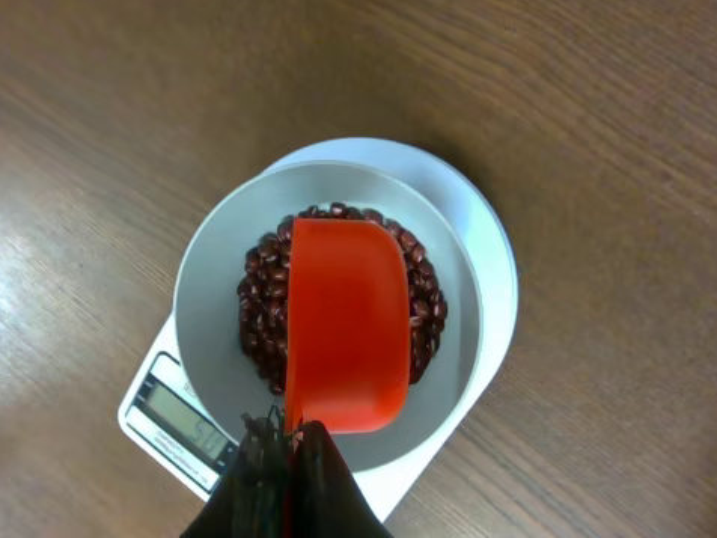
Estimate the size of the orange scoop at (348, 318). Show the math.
Actual size: about 5.4 cm
Opposite edges: (346, 432), (351, 221)
Apparent size = sqrt((351 - 346)^2 + (432 - 221)^2) = 211 px
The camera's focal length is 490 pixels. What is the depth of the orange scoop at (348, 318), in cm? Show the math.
Depth = focal length * actual size / apparent size = 490 * 5.4 / 211 = 12.5 cm
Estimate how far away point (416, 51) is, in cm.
25.8
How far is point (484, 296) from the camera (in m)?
0.21
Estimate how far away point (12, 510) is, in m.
0.33
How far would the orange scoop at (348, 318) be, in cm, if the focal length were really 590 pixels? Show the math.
Depth = focal length * actual size / apparent size = 590 * 5.4 / 211 = 15.1 cm
